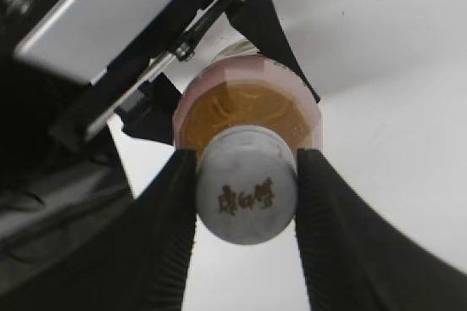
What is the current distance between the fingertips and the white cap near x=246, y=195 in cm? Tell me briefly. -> My estimate: 1.4 centimeters.
